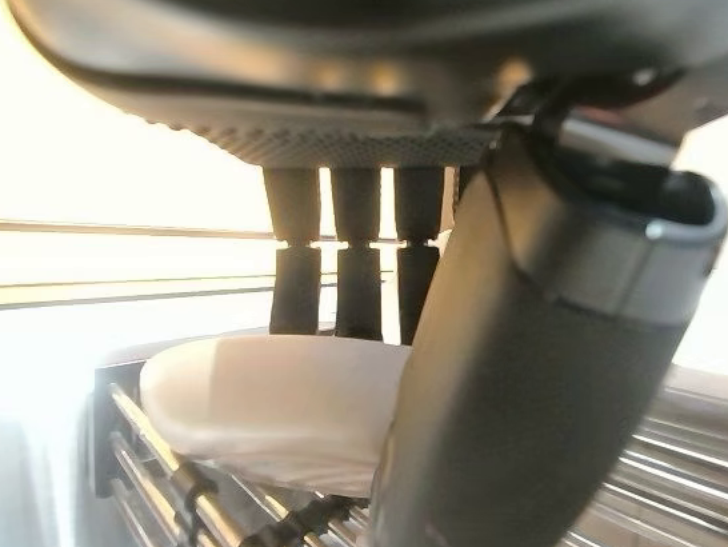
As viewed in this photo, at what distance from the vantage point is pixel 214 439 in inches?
4.21

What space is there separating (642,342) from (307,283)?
0.301 feet

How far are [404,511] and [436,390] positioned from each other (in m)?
0.029

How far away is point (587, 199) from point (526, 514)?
0.181 ft

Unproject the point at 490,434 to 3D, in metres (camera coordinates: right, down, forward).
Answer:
(0.020, 0.025, 0.062)

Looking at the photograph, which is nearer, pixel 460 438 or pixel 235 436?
pixel 460 438

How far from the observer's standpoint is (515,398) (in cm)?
5.8

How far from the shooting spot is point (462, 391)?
0.198 ft

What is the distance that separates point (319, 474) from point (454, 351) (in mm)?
60

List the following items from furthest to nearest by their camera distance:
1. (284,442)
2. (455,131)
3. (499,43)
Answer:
(284,442)
(455,131)
(499,43)

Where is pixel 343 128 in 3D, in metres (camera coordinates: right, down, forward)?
(-0.003, -0.024, 0.069)

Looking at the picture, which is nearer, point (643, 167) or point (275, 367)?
point (643, 167)

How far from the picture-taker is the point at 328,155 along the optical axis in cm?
8.7

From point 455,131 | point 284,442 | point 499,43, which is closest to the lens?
point 499,43

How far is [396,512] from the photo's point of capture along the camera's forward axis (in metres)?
0.077

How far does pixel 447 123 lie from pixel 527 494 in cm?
6.2

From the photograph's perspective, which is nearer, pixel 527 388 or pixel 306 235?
pixel 527 388

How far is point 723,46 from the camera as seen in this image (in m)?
0.043

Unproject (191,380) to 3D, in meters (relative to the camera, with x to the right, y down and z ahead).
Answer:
(-0.048, 0.031, 0.119)

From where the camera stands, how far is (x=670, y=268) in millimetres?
48

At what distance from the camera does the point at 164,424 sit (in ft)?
0.379

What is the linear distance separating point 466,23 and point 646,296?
39 mm

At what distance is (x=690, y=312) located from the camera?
5.4cm
